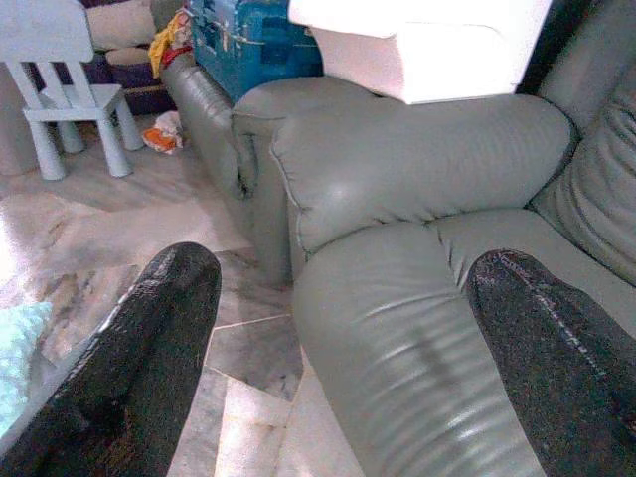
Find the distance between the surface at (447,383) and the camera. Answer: 17.9 inches
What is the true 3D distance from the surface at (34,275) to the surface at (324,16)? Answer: 42.4 inches
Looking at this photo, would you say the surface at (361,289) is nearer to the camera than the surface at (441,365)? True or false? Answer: false
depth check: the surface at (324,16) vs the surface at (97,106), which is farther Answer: the surface at (97,106)
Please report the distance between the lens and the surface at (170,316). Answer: 2.9 inches
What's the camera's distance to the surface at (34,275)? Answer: 46.2 inches
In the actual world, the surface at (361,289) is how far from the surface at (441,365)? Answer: 5.7 inches
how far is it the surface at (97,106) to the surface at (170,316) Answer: 65.2 inches
